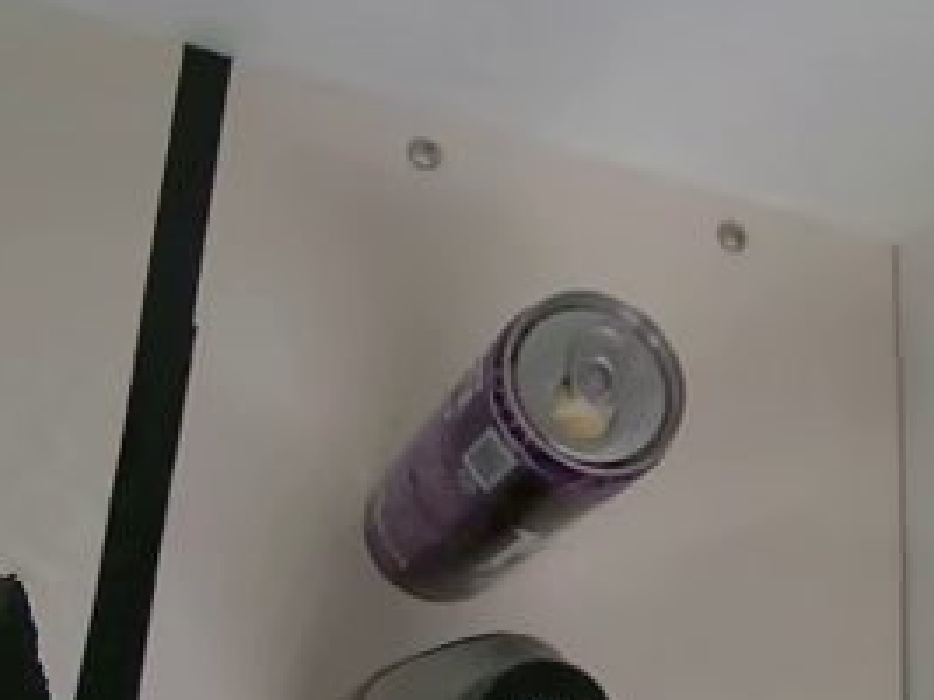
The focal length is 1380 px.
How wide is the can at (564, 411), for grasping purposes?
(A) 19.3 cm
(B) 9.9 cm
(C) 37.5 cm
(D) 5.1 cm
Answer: (D) 5.1 cm
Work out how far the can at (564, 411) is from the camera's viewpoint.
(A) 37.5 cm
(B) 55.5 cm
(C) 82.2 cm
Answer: (A) 37.5 cm
